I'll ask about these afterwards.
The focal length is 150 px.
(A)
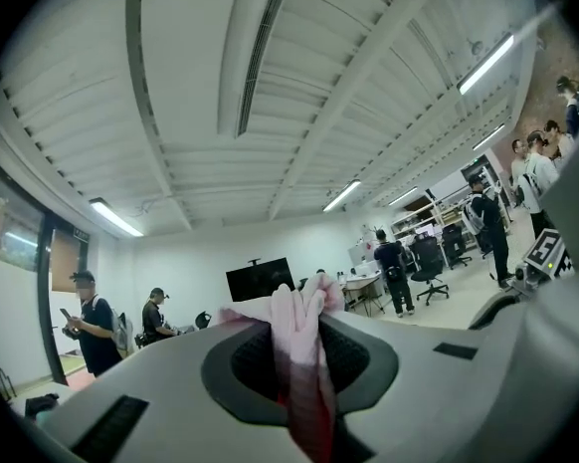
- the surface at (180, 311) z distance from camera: 234 cm
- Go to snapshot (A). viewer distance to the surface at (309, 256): 380 cm
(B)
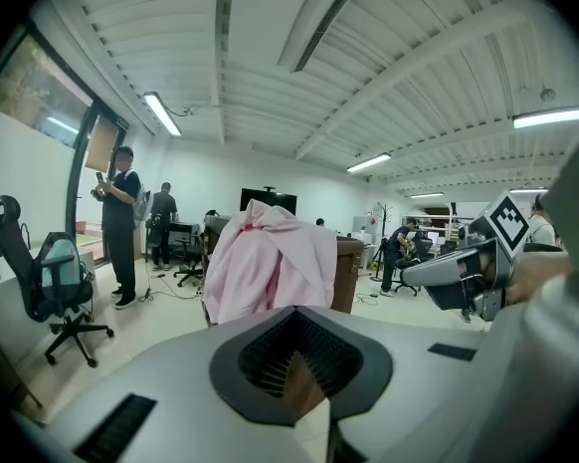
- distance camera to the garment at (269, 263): 27 cm
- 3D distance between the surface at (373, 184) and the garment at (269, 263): 547 cm
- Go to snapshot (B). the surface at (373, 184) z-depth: 459 cm
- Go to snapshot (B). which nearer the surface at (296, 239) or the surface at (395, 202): the surface at (296, 239)
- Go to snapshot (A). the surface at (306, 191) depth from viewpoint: 328 cm
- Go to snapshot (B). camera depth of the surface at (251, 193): 296 cm
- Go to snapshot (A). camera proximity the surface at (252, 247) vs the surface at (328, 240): the surface at (252, 247)
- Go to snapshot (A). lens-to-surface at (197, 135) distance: 104 cm
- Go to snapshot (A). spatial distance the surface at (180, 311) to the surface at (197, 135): 296 cm
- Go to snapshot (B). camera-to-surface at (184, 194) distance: 288 cm
